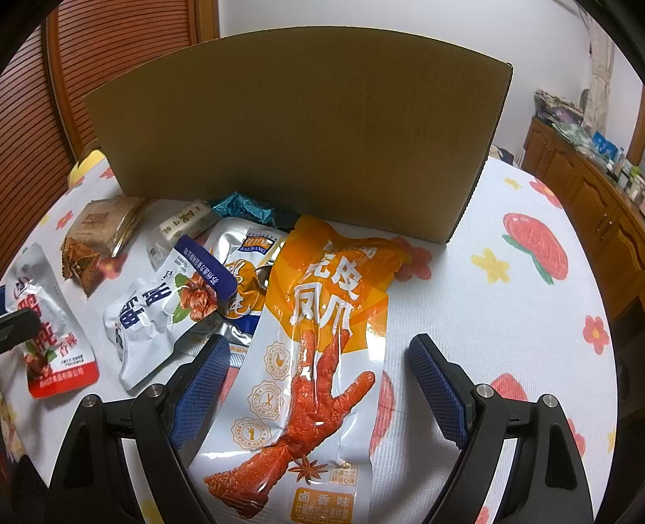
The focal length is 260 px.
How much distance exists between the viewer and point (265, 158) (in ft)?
0.465

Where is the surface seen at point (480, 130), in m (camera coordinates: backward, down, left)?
(-0.093, -0.063, -0.075)

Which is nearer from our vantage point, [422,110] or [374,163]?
[422,110]

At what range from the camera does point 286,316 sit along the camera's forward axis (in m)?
0.104

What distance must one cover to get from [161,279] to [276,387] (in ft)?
0.314

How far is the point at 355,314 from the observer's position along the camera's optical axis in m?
0.112

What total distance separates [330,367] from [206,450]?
59 mm

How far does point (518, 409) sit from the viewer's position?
0.057 meters

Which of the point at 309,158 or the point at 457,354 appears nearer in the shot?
the point at 457,354

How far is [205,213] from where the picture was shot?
160mm

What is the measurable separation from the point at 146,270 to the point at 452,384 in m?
0.184

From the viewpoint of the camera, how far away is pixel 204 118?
124 mm

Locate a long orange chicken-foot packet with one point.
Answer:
(322, 347)

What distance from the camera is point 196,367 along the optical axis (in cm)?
8.3

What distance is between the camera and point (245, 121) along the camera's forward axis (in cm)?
12.3

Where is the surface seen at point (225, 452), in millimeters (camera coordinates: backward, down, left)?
(-69, 69, 35)

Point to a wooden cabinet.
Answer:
(597, 210)

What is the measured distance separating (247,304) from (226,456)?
0.069 meters

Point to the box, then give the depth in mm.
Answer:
(301, 131), 122 mm

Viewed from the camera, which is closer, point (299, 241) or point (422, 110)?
point (422, 110)
